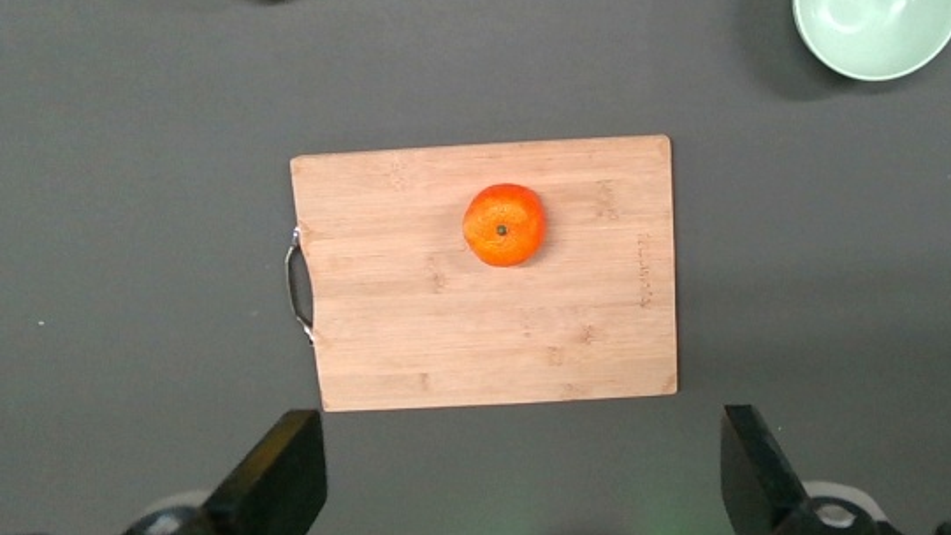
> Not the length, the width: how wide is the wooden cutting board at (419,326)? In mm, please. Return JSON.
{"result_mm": 325}
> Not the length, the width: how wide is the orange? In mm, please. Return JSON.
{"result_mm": 66}
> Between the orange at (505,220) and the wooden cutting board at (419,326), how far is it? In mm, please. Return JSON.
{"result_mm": 152}
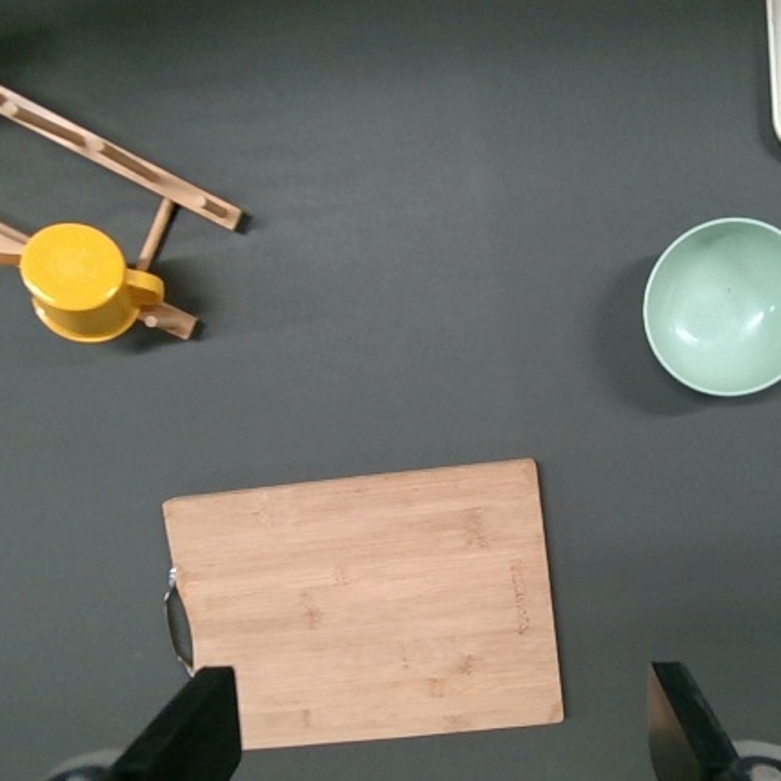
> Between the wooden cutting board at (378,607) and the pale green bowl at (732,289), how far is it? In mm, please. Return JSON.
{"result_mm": 405}
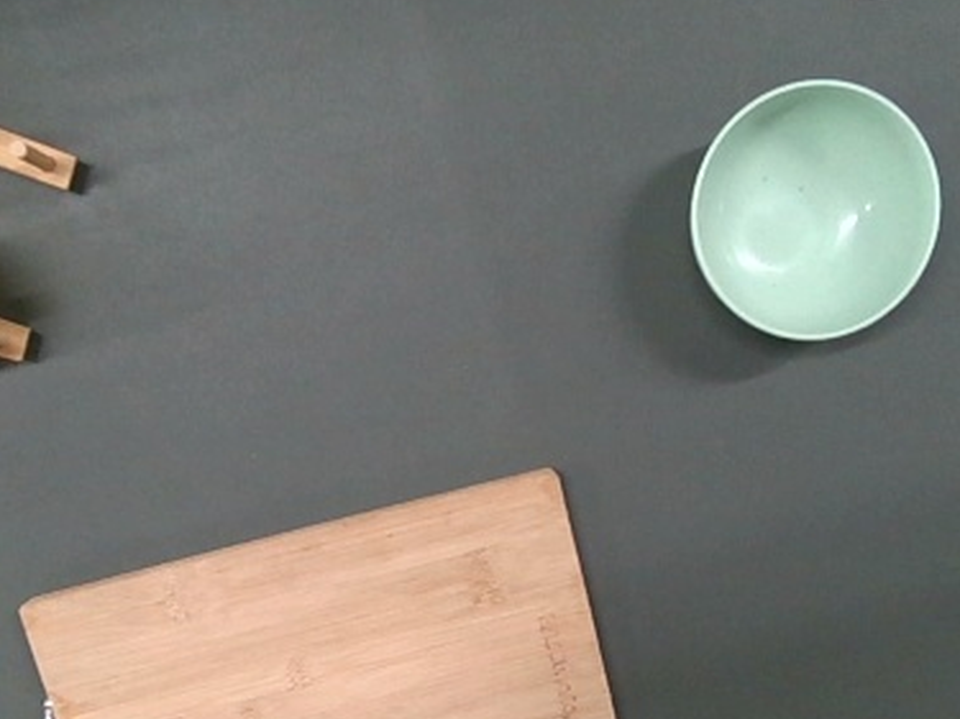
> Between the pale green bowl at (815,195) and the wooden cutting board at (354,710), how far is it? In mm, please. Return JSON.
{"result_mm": 405}
